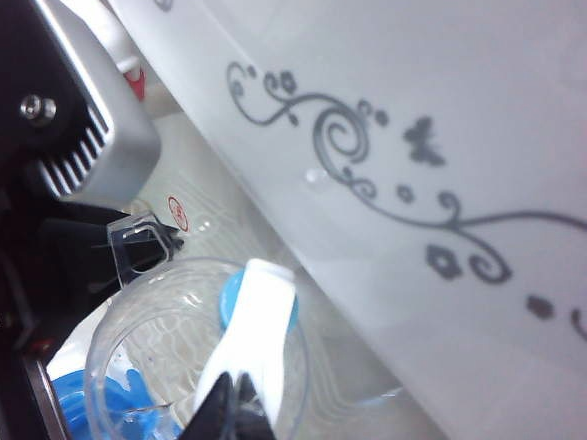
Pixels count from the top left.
**Can you confirm the jaws are lined up with the vertical switch at pixel (252, 324) to within 2 cm? (yes/no)**
Yes.

**Forward distance along the approach axis, fingertips to the vertical switch at pixel (252, 324)? Round it.**
2 cm.

